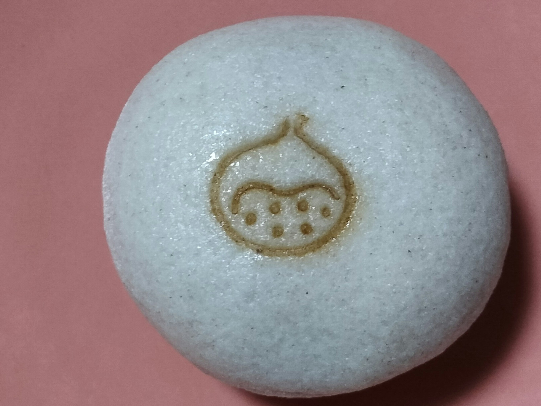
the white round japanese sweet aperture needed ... 51 mm
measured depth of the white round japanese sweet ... 120 mm
